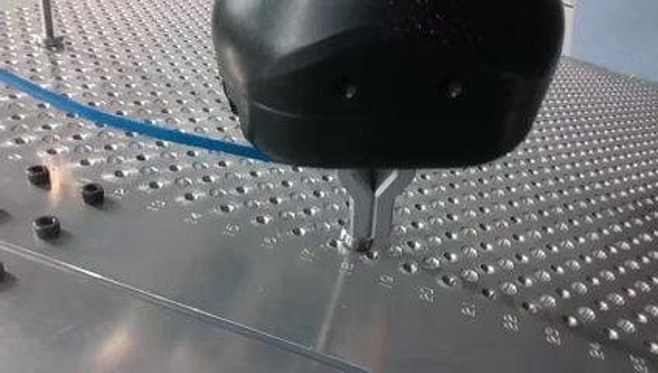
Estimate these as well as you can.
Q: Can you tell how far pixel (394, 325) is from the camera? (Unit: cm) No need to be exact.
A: 20
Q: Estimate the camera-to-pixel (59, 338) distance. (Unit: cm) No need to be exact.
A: 17
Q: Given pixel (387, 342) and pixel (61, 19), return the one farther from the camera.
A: pixel (61, 19)
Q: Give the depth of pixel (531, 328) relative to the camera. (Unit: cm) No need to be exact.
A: 22
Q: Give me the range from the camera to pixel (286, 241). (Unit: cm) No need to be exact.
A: 23
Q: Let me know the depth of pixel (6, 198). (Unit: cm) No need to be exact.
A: 22
